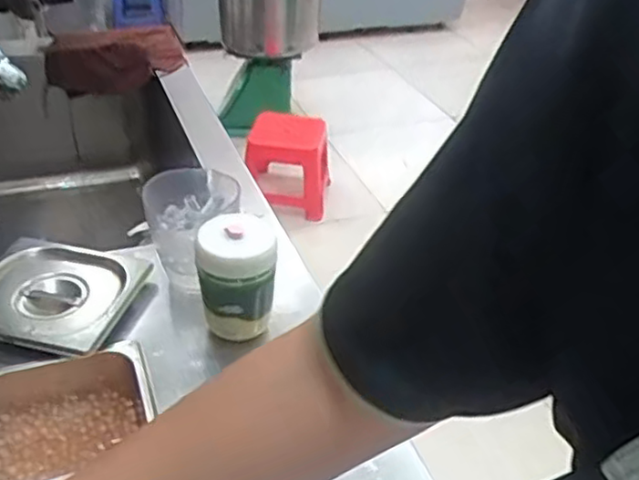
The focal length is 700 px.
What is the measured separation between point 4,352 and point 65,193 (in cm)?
83.1

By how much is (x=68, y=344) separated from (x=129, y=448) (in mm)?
361

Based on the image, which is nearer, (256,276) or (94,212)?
(256,276)

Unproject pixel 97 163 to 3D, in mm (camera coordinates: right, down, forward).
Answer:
(-470, -161, 1456)

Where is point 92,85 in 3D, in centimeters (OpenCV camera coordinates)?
(-43.0, -29.3, 130.4)

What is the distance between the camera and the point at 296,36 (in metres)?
2.687

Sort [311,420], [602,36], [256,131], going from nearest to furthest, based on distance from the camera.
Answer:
[602,36], [311,420], [256,131]

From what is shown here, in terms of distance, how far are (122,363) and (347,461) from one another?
0.380 m

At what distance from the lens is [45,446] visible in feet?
2.119

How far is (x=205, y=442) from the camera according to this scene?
1.187ft

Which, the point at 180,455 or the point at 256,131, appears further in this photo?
the point at 256,131

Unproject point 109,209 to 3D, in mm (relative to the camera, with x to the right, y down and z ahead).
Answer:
(-456, -66, 1498)

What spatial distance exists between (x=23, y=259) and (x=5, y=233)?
2.210ft

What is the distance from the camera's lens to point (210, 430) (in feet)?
1.195

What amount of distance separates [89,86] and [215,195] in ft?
2.191

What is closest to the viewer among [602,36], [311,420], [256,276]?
[602,36]

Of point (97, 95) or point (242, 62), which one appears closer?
point (97, 95)

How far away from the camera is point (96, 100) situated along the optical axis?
4.421 feet

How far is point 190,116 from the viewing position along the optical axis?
4.525 ft

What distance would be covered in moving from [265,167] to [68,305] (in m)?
1.664

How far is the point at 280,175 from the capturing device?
2.457 metres

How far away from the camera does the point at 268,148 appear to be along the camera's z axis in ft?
7.086

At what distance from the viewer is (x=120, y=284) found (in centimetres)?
74.9
